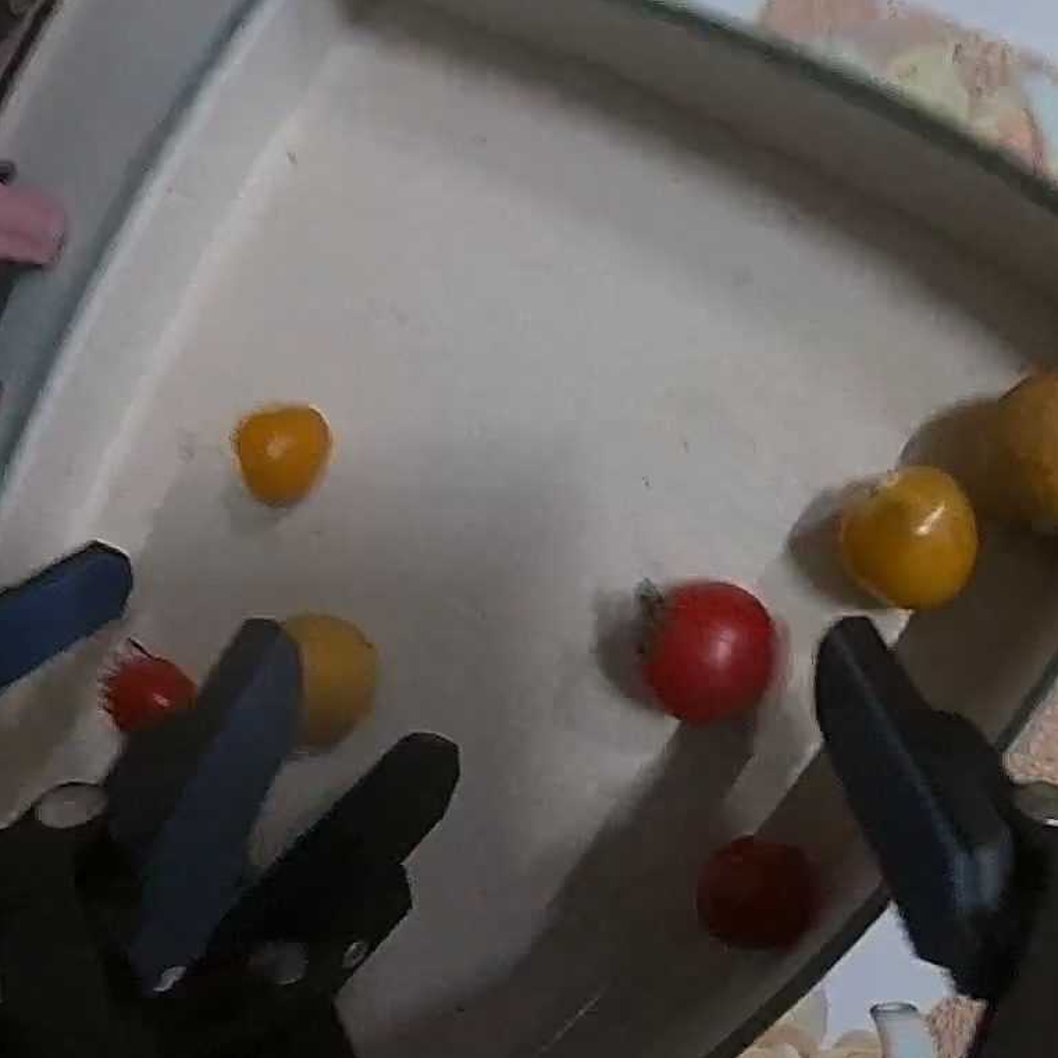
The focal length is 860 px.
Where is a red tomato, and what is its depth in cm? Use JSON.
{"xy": [708, 649], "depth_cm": 12.6}
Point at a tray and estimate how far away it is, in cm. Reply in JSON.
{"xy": [762, 321], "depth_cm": 15.0}
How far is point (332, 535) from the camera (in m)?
0.179
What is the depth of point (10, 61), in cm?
127.9
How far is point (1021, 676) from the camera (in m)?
0.102
